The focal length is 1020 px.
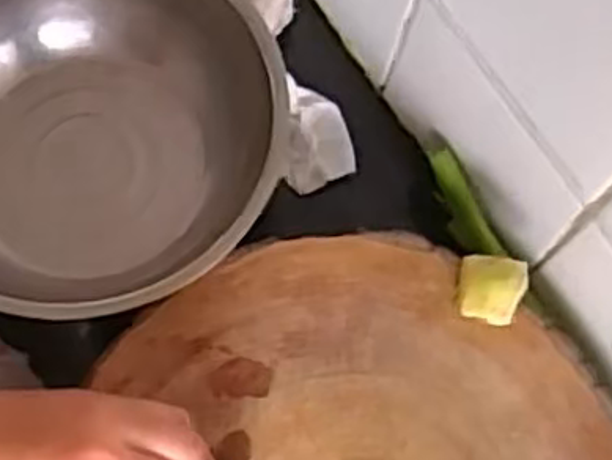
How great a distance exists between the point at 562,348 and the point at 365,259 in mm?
115

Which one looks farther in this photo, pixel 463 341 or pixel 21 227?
pixel 21 227

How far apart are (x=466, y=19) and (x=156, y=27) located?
20.0 centimetres

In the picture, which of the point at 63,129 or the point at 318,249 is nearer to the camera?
the point at 318,249

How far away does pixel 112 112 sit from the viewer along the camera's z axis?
0.661 m

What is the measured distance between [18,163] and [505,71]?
0.323 metres

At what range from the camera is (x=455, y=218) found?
0.630 metres

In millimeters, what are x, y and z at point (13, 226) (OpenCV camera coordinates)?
(-196, -3, 666)

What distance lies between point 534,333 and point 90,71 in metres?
0.322

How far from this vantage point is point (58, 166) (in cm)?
66.7

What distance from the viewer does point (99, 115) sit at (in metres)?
0.662

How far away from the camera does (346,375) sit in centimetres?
54.9

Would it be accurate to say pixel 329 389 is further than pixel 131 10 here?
No

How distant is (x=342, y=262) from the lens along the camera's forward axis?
0.570 metres

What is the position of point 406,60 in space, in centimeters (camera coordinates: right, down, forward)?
(6.1, -10.3, 62.5)

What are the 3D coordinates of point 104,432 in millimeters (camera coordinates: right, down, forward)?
(-88, 89, 440)

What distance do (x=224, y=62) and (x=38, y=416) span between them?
28.3cm

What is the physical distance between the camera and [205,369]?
1.776 ft

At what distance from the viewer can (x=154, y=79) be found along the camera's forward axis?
654 mm

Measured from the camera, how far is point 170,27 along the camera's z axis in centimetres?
63.9

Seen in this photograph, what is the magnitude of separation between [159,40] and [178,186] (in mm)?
95
